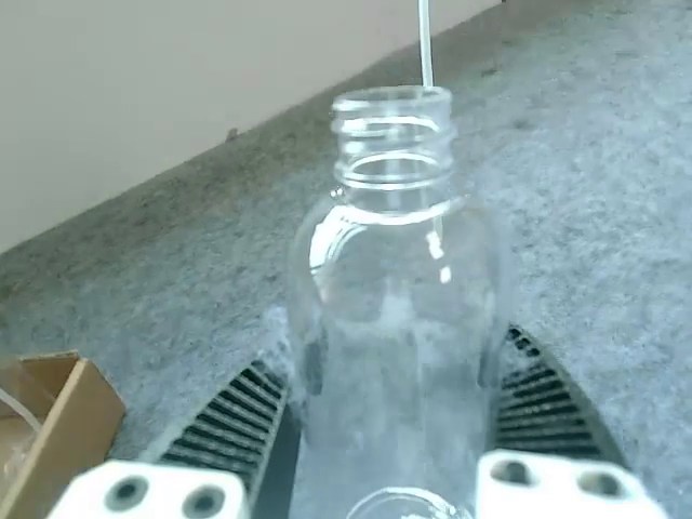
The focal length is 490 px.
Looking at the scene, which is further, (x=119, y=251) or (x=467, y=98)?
(x=467, y=98)

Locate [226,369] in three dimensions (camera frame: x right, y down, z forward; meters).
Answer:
(-0.064, 0.060, 0.262)

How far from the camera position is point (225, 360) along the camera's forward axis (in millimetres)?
267

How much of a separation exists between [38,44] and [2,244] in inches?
6.36

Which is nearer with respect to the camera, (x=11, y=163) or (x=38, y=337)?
(x=38, y=337)

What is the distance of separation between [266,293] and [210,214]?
0.114 metres

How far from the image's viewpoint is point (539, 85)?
430 millimetres

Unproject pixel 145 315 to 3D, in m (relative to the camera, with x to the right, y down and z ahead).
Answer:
(-0.126, 0.036, 0.309)

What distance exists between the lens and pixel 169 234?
37.4 cm

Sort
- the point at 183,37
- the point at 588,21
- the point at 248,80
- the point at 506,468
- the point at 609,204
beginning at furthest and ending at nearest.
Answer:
the point at 588,21 > the point at 248,80 > the point at 183,37 > the point at 609,204 > the point at 506,468

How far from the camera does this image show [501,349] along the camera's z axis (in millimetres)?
108

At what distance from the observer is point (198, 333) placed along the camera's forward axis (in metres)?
0.287

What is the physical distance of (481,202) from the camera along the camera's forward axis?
32.3 cm

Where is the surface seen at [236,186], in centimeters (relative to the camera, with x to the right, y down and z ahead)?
(-9.1, -5.9, 40.5)

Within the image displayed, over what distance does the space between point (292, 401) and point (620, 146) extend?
0.325 m

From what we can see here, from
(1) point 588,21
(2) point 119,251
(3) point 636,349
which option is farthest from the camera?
(1) point 588,21

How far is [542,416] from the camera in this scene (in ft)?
0.299

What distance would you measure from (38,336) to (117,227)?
111 millimetres

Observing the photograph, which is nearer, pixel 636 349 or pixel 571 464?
pixel 571 464

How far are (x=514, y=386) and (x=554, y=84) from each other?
1.311ft

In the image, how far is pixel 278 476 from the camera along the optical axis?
95mm

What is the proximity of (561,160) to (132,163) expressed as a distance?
0.351 m

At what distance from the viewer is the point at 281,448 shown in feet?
0.325
